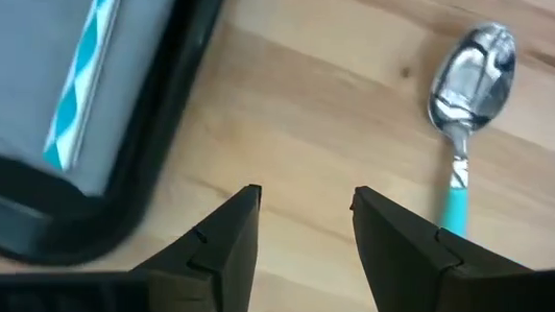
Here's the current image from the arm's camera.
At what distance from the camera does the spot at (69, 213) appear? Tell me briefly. 0.206 meters, roughly.
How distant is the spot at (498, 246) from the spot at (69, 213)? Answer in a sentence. I get 0.260 meters.
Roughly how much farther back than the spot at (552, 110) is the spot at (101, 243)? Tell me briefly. 0.032 meters farther.
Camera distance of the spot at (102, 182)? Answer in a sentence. That's 0.192 meters.
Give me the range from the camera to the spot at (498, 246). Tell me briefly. Estimated at 0.203 meters.
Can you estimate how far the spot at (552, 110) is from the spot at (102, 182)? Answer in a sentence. My estimate is 0.246 meters.
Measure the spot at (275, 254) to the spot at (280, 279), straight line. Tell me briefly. Approximately 0.019 meters.
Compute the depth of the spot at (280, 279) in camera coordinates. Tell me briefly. Somewhere near 0.218 meters.
